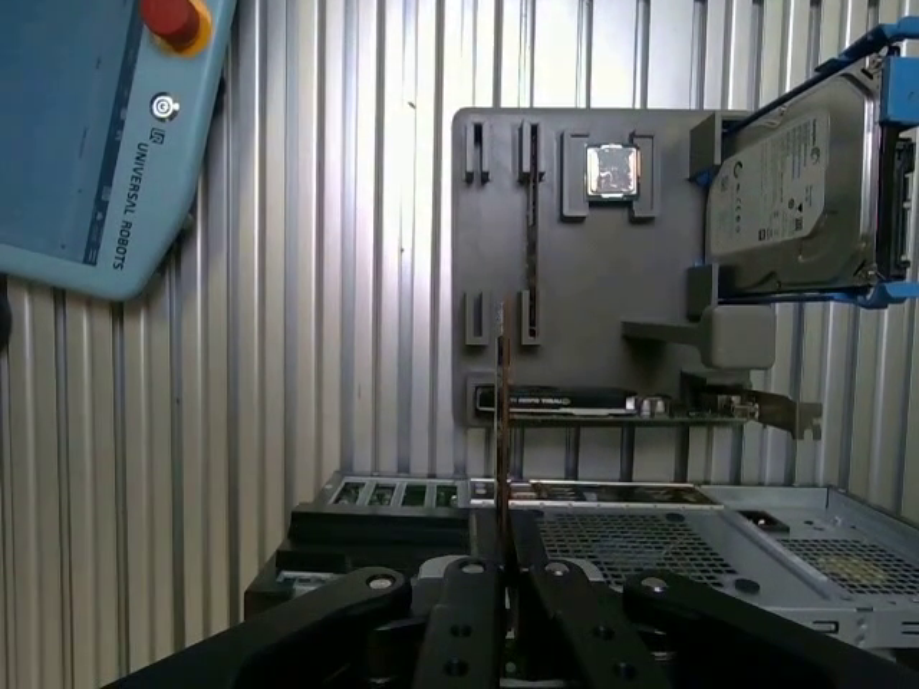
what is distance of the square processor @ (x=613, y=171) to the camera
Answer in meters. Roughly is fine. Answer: 0.37 meters
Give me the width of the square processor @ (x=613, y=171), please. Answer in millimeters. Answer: 35 millimeters
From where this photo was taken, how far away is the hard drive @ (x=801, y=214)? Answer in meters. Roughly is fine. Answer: 0.28 meters
